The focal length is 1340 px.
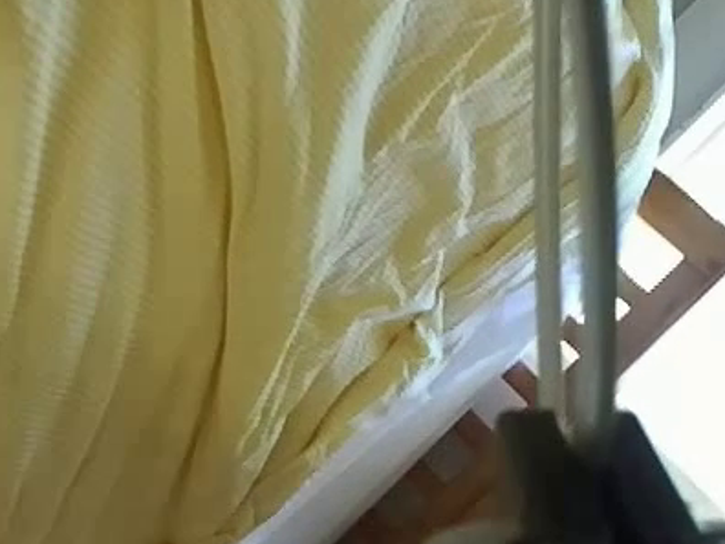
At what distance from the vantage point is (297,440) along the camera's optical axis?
1.52 metres

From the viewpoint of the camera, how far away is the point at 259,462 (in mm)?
1468

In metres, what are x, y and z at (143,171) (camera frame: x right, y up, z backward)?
(-0.167, 0.076, -1.027)

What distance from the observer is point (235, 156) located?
108.2 cm

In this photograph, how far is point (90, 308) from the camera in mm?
1110

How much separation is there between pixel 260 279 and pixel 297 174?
142 millimetres

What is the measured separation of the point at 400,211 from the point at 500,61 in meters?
0.19

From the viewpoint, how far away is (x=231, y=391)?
135.7 cm

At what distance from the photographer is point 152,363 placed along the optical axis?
49.15 inches

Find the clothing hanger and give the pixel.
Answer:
[597,162]

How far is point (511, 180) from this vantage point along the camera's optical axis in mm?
1451

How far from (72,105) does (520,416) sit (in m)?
0.80

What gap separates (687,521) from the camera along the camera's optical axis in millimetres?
136

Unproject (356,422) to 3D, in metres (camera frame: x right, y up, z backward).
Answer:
(-0.008, -0.175, -1.553)
